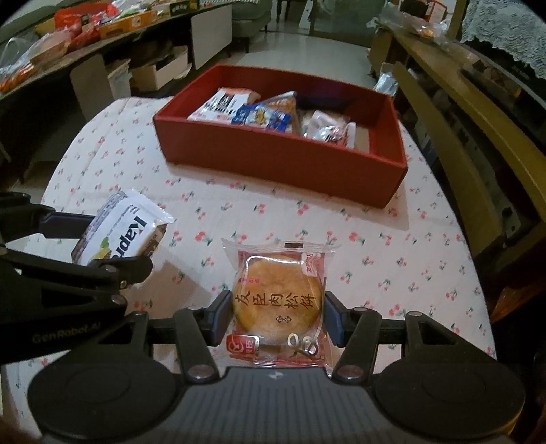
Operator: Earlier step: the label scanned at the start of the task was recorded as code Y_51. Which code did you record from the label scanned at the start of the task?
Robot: Y_51
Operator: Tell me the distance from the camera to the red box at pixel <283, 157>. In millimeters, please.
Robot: 256 mm
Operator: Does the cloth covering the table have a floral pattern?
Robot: Yes, the white cloth is dotted with small flowers.
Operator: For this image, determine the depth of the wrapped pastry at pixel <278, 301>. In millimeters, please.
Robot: 130 mm
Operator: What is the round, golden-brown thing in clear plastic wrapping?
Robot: A packaged pastry or bun
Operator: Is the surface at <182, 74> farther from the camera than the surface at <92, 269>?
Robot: Yep
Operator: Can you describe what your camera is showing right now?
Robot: My black gripper is over a wrapped round pastry on a floral tablecloth, with an open red box of packaged items behind it and another black device holding a packet on the left.
